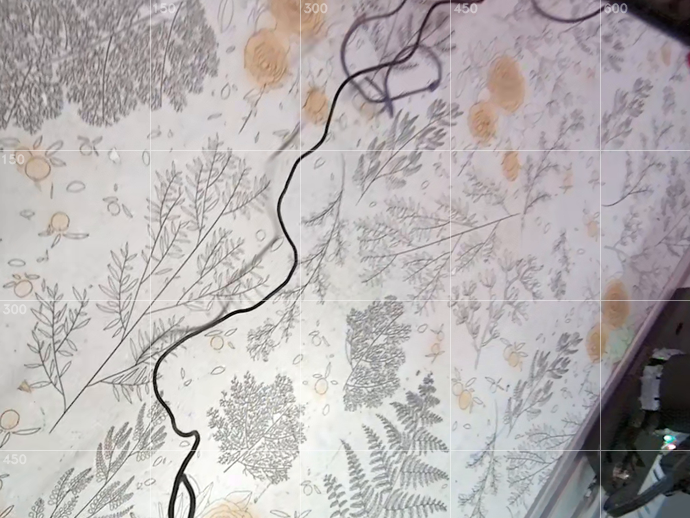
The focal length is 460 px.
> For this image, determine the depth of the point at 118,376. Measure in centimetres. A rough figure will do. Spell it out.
twenty centimetres
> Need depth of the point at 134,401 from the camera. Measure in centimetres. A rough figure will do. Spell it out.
twenty centimetres
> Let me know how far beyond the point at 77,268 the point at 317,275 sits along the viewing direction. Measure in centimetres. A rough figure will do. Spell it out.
nine centimetres
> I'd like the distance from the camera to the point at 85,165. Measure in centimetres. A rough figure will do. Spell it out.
twenty centimetres
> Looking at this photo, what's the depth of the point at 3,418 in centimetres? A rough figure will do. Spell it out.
seventeen centimetres
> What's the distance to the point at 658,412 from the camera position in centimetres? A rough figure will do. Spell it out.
forty-six centimetres
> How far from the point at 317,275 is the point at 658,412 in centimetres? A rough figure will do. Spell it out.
thirty-five centimetres
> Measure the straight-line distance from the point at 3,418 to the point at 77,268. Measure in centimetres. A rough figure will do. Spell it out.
seven centimetres
